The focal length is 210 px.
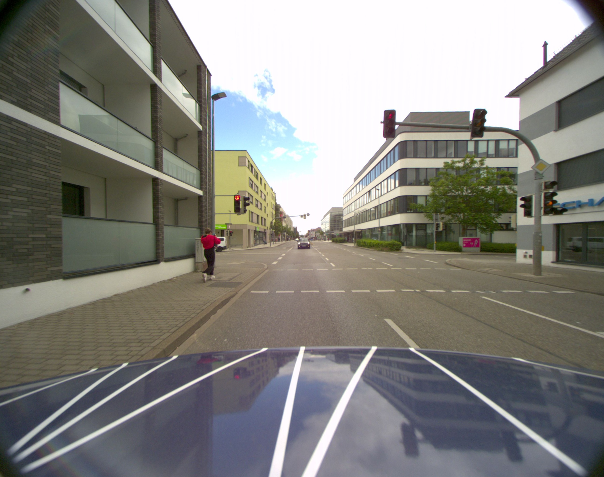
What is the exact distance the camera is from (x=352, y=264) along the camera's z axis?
1356 cm

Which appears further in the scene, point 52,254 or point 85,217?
point 85,217

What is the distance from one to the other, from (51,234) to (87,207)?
3.03 meters

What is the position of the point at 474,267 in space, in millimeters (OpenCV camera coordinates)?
(9456, 1469, 11725)

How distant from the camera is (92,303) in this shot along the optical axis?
15.2 feet

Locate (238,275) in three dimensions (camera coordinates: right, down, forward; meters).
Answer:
(-2.73, 1.44, 8.89)

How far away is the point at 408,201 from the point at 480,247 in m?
11.4

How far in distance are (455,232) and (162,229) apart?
36077mm

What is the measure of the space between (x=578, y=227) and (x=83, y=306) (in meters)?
16.7

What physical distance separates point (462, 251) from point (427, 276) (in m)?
18.2

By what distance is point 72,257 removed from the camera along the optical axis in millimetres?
4341

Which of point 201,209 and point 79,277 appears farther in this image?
point 201,209

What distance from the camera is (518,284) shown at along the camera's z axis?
7.92 meters

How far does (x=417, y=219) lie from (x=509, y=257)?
9.96m

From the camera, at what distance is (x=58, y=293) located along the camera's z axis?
158 inches

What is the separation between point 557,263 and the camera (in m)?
9.66

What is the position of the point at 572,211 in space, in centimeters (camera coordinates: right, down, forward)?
(1134, -123, 894)

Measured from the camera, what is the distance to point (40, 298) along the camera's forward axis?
3.75 meters

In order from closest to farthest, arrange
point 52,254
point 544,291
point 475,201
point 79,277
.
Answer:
point 52,254
point 79,277
point 544,291
point 475,201

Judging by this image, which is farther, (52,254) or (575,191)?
(575,191)

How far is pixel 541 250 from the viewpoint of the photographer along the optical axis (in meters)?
10.1

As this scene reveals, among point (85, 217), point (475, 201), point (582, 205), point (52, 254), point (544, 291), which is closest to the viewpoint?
point (52, 254)

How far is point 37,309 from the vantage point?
370 cm
